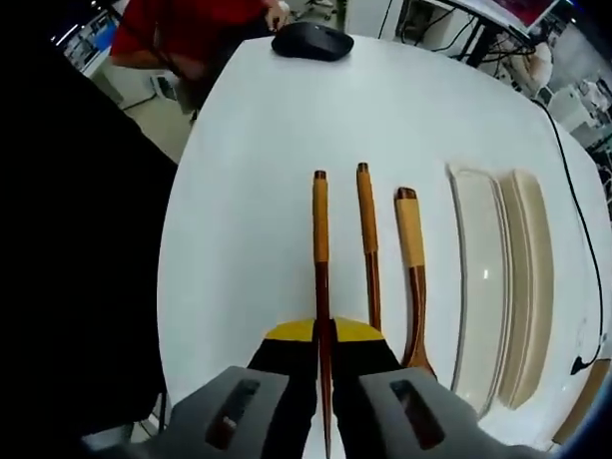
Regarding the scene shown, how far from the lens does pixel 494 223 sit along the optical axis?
127mm

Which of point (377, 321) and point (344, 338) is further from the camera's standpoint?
point (377, 321)

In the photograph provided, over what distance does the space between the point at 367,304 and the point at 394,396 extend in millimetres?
78

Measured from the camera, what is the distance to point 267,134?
15.9 centimetres

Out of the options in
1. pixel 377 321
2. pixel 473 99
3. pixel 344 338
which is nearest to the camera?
pixel 344 338

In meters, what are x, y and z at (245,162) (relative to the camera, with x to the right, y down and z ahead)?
(-0.048, -0.052, 0.154)

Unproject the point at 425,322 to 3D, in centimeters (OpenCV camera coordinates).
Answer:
(8.0, 6.4, 11.7)

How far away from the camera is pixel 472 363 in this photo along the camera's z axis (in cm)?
10.2

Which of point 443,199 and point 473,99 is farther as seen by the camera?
point 473,99

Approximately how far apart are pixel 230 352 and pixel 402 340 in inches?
4.59

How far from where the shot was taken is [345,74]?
0.175 meters

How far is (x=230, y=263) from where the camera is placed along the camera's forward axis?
5.34 inches

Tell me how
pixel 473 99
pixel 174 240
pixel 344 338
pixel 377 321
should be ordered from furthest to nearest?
pixel 473 99, pixel 174 240, pixel 377 321, pixel 344 338

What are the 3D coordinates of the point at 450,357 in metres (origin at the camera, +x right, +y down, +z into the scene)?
(0.105, 0.096, 0.107)

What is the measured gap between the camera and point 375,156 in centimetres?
14.8

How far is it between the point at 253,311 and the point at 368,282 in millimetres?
76

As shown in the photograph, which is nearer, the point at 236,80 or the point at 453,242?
the point at 453,242

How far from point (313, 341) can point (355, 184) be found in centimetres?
10.5

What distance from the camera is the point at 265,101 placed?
0.557 ft

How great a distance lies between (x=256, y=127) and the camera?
0.162 meters

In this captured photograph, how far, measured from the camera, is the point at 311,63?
0.601 feet

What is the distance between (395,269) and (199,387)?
0.173 m

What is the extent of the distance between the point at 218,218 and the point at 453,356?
20.4 centimetres
